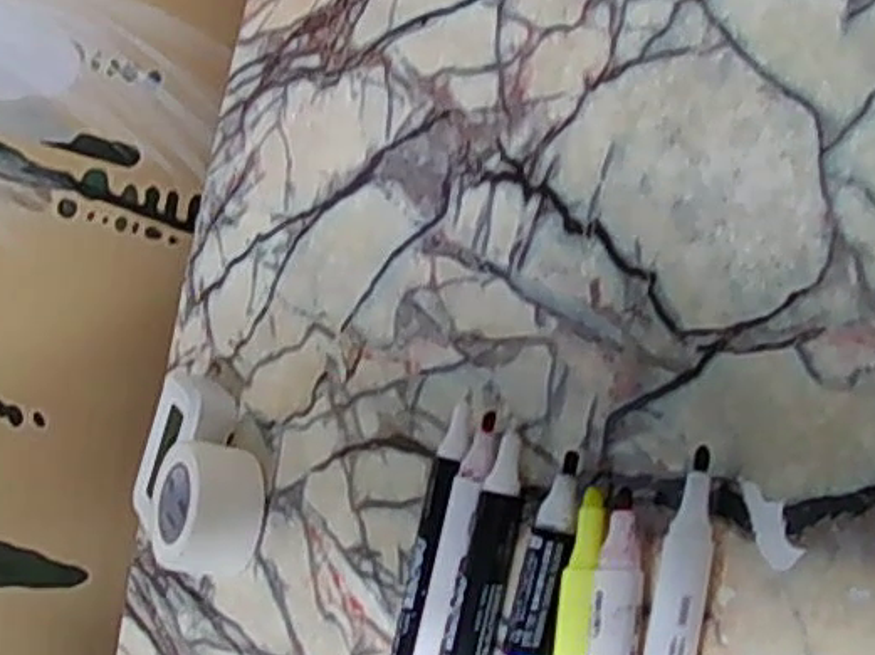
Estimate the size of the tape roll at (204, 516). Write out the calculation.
Actual size: about 6.6 cm
Opposite edges: (195, 573), (214, 445)
Size in pixels = sqrt((214 - 195)^2 + (573 - 445)^2) = 129 px
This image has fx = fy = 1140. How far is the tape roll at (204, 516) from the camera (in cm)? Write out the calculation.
Distance from the camera = focal length * actual size / size in pixels = 1140 * 6.6 / 129 = 58.3 cm
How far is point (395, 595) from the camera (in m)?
0.433
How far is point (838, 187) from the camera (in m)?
0.299
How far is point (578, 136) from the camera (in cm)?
40.5
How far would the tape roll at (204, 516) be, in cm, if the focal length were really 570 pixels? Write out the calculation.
Distance from the camera = focal length * actual size / size in pixels = 570 * 6.6 / 129 = 29.2 cm
